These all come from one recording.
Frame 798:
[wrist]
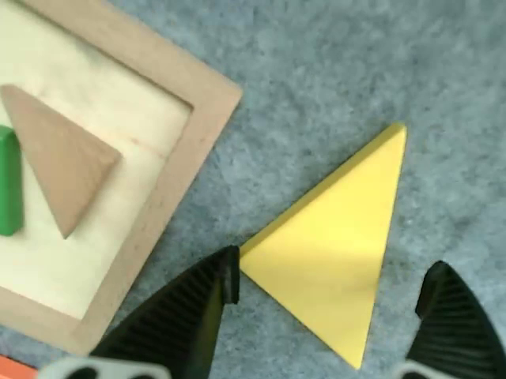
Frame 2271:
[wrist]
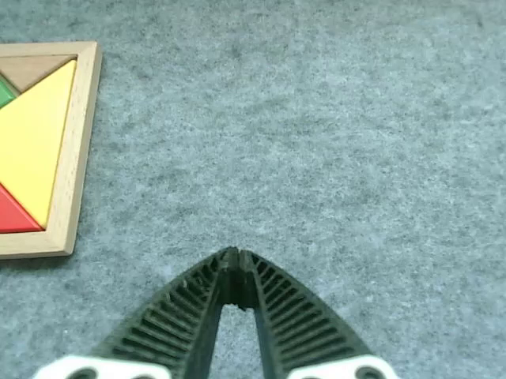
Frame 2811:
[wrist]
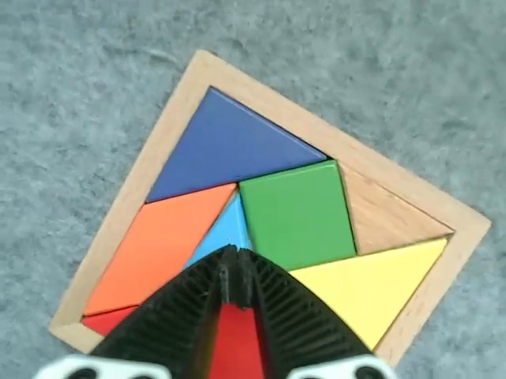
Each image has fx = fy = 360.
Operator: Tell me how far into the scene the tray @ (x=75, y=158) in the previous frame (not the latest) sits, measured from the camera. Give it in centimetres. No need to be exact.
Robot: About 17 centimeters.
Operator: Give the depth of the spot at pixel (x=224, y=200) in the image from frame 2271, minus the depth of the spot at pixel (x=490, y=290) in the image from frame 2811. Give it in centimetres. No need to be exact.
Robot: 4 centimeters.
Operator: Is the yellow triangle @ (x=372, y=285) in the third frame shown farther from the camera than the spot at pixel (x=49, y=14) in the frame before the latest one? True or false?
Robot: False.
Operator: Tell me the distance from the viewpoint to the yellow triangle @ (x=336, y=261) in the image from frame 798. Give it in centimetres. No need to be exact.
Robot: About 11 centimeters.
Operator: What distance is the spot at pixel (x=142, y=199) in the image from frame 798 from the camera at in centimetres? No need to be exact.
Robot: About 12 centimeters.
